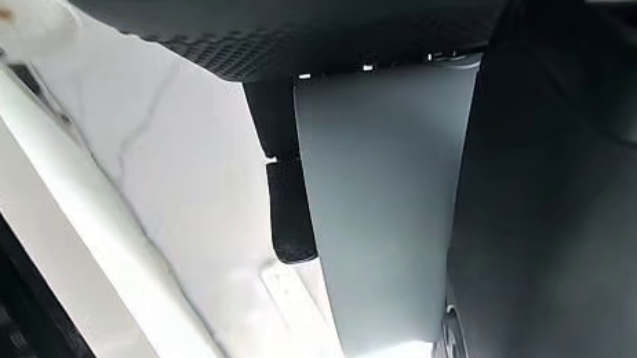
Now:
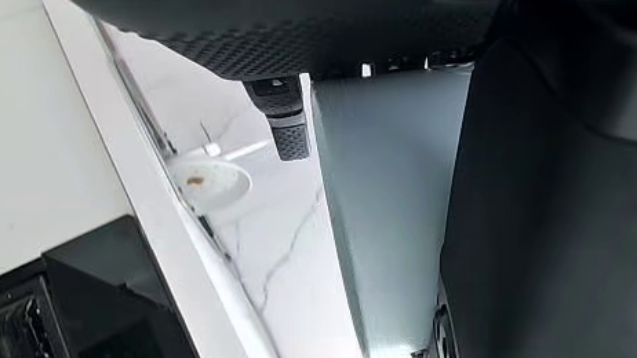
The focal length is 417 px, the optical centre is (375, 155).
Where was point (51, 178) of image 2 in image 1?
out of view
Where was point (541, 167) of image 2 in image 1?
on the gripper
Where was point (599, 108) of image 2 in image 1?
on the gripper
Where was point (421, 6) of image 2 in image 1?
on the gripper
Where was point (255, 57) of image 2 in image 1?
on the gripper
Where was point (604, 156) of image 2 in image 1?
on the gripper
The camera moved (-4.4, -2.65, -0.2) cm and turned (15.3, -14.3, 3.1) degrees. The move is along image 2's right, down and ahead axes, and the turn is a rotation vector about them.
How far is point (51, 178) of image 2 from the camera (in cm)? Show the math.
Match in image 1: out of view, so can't triangulate
Estimated depth ≈ 46.2 cm
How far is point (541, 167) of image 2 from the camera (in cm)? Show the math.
Match in image 1: it moves with the camera, so can't triangulate
Estimated depth ≈ 6.0 cm
